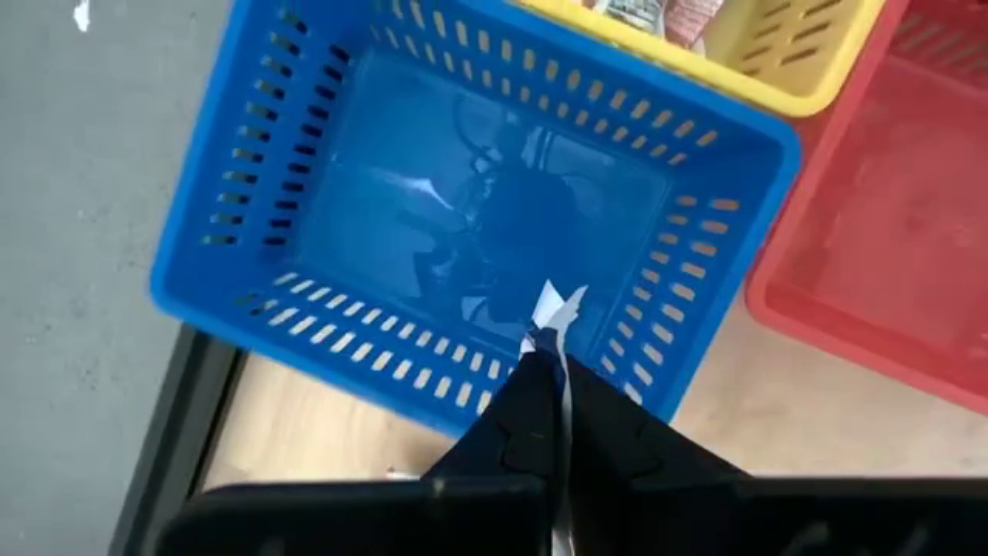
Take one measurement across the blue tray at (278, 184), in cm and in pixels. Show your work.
Physical span ≈ 15.1 cm
Edge pixels: (204, 102), (720, 321)
Apparent span = √((720 - 204)² + (321 - 102)²) = 561 px
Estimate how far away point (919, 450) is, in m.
0.189
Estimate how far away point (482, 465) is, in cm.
6.1
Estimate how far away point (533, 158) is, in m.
0.182
